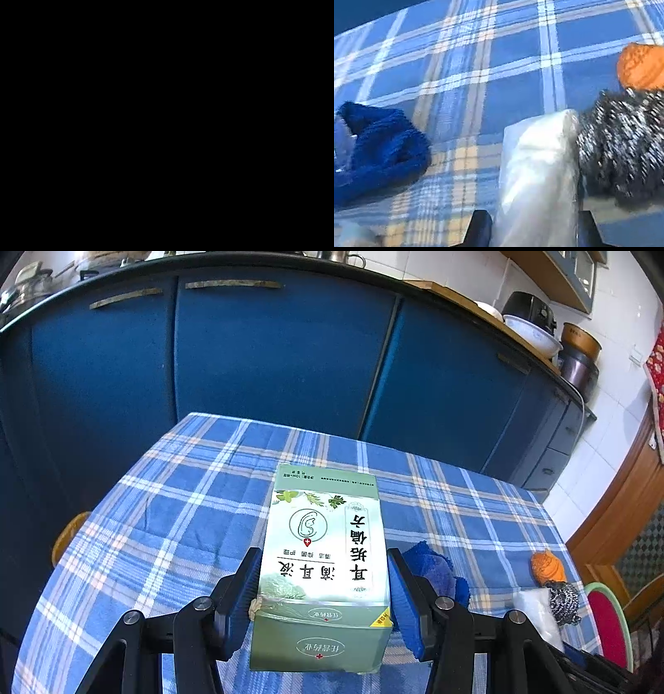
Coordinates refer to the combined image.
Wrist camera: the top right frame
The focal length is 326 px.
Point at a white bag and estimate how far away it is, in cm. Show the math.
Pixel: (537, 195)
Endpoints: (497, 199), (580, 203)
Apparent size = sqrt((580 - 497)^2 + (203 - 199)^2) = 83 px
Real size: about 2.9 cm
Distance from the camera = focal length * real size / apparent size = 326 * 2.9 / 83 = 11.4 cm
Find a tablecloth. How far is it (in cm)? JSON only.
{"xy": [643, 9], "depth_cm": 21.5}
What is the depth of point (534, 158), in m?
0.115
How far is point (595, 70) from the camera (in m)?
0.187
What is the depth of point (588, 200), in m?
0.138
